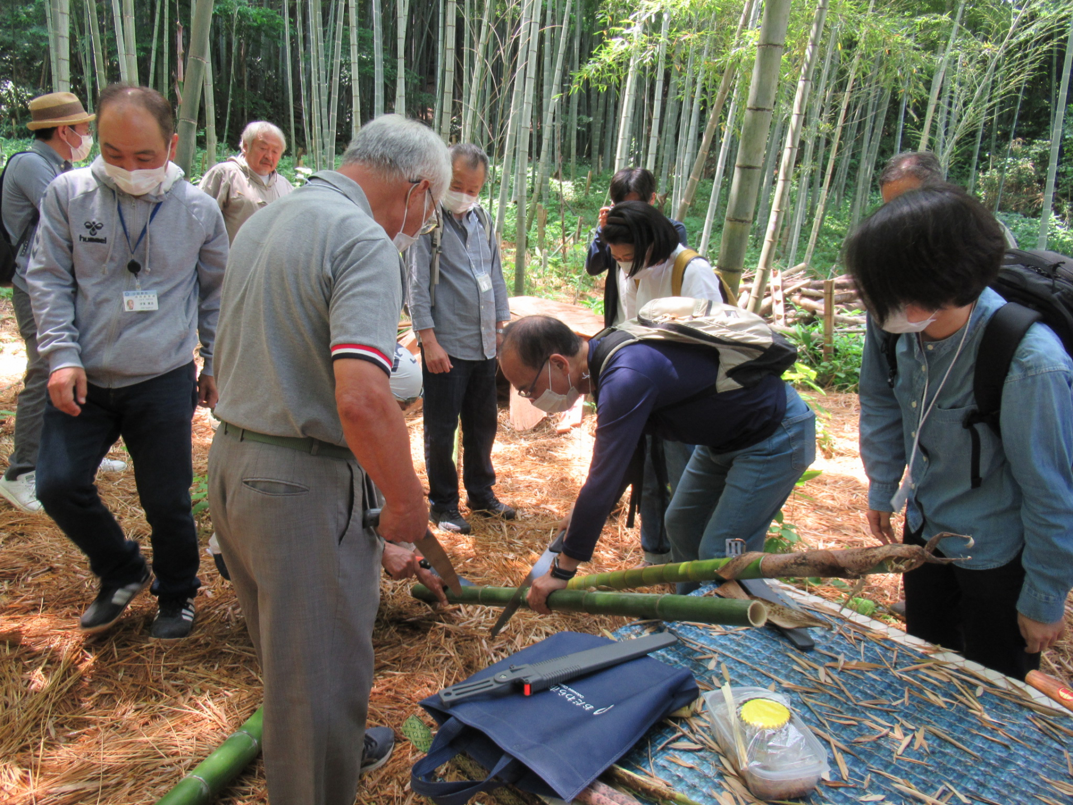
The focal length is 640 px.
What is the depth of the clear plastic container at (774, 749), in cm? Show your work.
Edge pixels: (726, 684), (805, 794)
Actual size ≈ 29.3 cm
Size in pixels = √((805 - 726)² + (794 - 684)²) = 135 px
Depth = focal length · actual size / size in pixels = 640 · 29.3 / 135 = 138.9 cm
